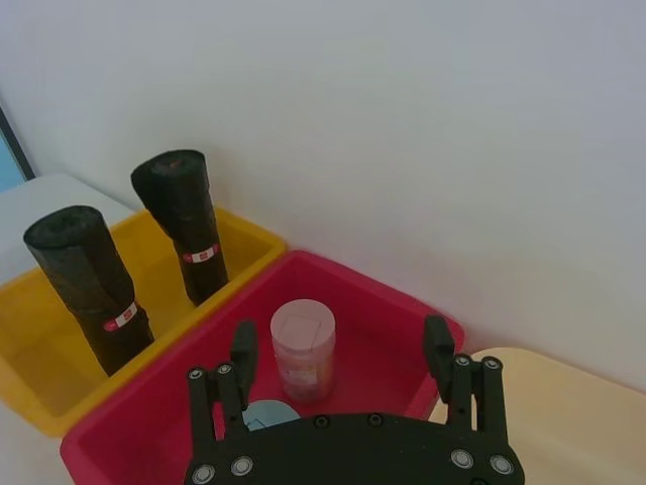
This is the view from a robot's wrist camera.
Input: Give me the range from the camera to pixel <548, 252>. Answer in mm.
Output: 254 mm.
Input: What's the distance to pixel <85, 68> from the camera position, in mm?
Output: 466 mm.
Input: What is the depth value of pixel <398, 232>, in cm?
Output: 32.0 cm.
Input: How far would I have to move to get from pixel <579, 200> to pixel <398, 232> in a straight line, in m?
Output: 0.129 m.
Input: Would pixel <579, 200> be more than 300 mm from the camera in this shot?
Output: No.
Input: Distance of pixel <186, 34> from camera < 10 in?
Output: No.
